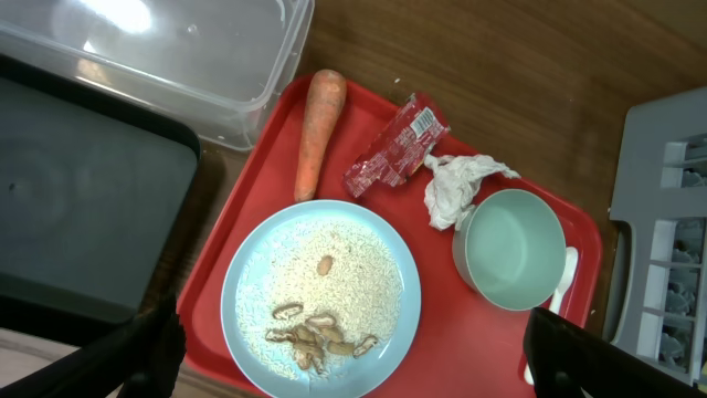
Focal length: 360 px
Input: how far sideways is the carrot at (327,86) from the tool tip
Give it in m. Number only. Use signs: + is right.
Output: -0.024
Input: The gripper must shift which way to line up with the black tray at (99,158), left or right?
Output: left
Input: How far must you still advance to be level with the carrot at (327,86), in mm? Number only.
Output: 272
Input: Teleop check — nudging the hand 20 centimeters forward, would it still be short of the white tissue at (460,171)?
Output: Yes
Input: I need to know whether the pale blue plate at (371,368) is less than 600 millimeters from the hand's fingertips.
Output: Yes
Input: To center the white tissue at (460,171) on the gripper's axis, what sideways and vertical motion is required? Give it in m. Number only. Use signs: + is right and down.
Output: (+0.108, +0.063)
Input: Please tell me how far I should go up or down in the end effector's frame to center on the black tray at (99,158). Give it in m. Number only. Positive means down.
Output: +0.031
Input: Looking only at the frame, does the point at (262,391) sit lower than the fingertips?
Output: Yes
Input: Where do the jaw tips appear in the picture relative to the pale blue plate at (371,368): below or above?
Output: Above
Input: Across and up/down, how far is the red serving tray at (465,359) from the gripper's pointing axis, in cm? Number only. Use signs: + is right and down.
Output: (+11.8, +24.5)
